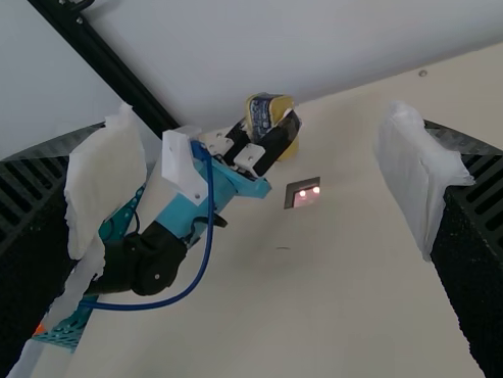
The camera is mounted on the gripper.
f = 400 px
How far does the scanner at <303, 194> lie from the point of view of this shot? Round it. That's 66 cm.
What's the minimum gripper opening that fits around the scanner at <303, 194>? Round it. The scanner at <303, 194>: about 6 cm.
